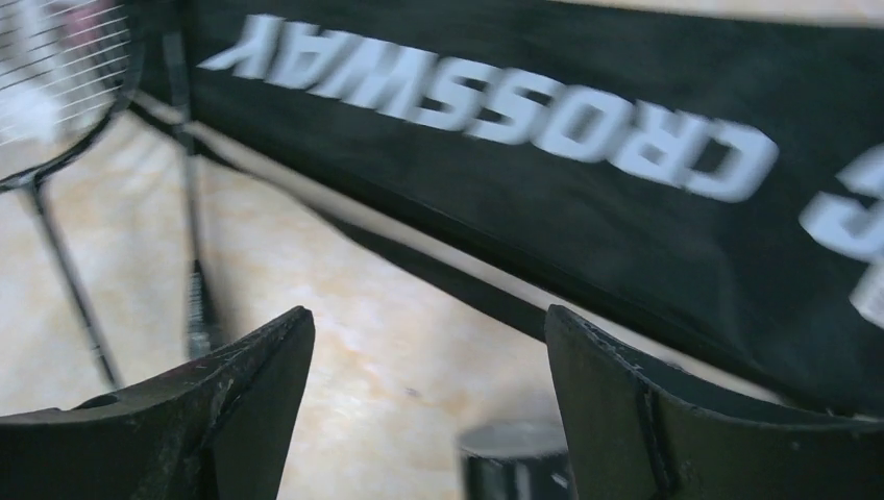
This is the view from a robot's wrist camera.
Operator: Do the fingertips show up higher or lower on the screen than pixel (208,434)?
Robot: Higher.
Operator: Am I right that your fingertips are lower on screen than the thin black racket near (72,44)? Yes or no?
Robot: Yes.
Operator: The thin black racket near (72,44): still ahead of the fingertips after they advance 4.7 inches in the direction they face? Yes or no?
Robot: Yes.
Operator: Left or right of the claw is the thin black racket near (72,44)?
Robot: Left.
